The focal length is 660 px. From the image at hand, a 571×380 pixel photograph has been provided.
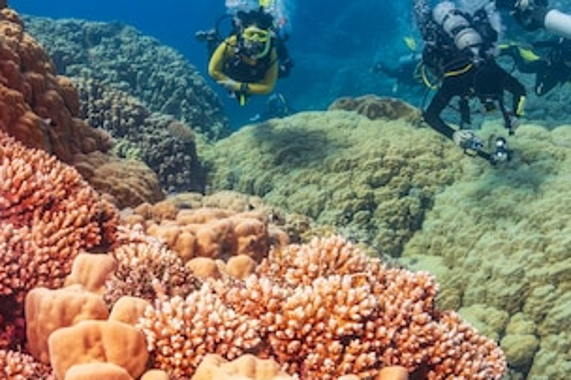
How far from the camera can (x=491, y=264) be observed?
7827 mm

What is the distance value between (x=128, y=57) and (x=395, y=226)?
9234mm

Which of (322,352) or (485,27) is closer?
(322,352)

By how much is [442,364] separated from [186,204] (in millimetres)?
3441

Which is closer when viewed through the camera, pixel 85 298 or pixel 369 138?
pixel 85 298

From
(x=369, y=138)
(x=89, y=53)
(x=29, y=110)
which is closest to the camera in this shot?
(x=29, y=110)

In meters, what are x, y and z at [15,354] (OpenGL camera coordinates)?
(-1.33, -0.80, -3.36)

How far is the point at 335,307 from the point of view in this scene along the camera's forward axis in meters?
3.54

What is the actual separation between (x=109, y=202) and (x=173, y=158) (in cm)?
468

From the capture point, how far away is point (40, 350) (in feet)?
11.3

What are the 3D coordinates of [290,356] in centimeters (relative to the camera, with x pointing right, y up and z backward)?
(2, -85, -354)

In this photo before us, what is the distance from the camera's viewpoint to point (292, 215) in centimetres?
699

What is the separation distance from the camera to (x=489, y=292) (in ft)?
25.0

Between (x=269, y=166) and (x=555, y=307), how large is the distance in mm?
4561

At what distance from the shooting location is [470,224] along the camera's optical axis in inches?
333

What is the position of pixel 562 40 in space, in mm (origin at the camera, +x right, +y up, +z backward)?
(4667, 2528, -11033)

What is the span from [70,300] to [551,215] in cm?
633

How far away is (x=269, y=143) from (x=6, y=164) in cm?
647

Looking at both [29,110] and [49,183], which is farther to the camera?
[29,110]

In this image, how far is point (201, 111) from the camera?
15.1m

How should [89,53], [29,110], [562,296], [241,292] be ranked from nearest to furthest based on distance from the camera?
[241,292], [29,110], [562,296], [89,53]

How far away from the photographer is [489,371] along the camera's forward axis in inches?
169

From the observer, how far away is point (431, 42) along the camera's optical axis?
28.1ft
